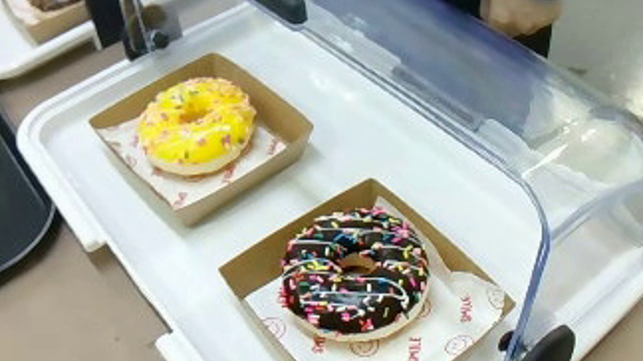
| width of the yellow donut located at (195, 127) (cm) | 9 |
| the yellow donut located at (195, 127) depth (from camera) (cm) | 55 |
